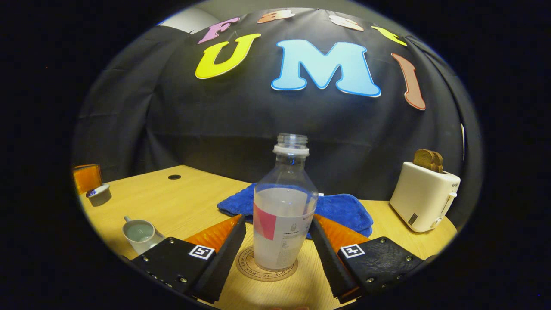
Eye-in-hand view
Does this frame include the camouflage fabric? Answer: No.
What distance separates the surface at 272,258 from the camera? Answer: ~4.3 inches.
Depth of the bottle from the viewer? Answer: ~3.9 inches.
what depth is the surface at 308,163 at Answer: ~16.5 inches.
I want to know how far the blue cloth at pixel 344,211 is from the surface at 238,66. Answer: ~25.6 inches.
